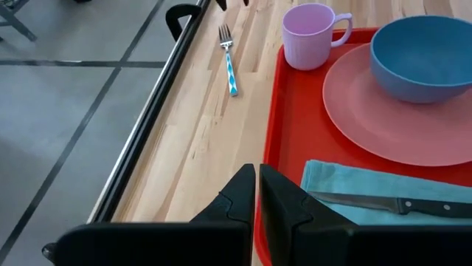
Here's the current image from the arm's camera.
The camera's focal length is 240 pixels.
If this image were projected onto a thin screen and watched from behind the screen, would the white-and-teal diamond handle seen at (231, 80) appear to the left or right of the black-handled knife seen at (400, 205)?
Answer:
Right.
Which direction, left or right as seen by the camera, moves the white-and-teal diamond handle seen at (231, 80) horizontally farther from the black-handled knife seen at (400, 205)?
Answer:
Left.
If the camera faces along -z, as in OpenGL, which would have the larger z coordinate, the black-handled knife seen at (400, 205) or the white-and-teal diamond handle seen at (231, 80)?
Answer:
The black-handled knife.
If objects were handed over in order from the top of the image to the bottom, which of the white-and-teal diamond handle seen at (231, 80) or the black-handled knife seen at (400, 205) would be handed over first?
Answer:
The white-and-teal diamond handle.
